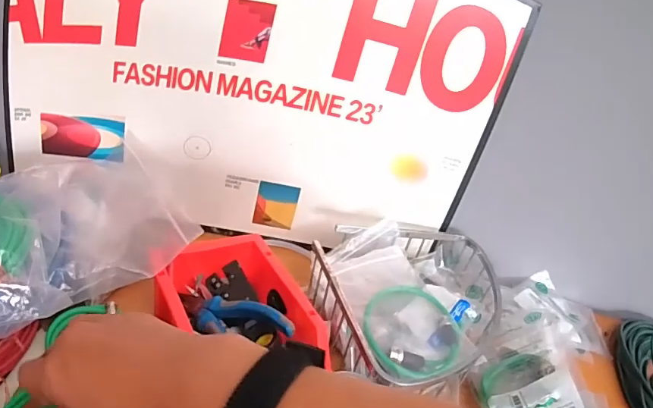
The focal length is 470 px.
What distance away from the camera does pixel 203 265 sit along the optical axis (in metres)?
0.467

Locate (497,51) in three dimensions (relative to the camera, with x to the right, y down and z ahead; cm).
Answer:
(19.2, -18.4, 49.5)

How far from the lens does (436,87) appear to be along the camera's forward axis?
1.688 ft

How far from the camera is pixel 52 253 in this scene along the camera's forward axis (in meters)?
0.356

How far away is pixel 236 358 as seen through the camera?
0.204m

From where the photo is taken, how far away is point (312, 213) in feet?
1.964

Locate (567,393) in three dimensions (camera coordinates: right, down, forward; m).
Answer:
(0.252, 0.180, 0.406)

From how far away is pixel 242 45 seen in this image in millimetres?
485

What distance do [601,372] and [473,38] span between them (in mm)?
505

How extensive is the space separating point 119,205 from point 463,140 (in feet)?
1.352

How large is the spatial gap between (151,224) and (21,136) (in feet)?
0.726

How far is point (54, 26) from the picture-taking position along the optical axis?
44.8cm

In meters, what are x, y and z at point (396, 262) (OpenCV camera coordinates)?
(0.084, 0.069, 0.555)

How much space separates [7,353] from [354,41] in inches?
17.96

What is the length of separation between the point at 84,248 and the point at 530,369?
49.3 cm

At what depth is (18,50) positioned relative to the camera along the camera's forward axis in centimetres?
45.4

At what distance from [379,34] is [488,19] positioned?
4.86 inches

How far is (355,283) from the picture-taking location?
1.641ft
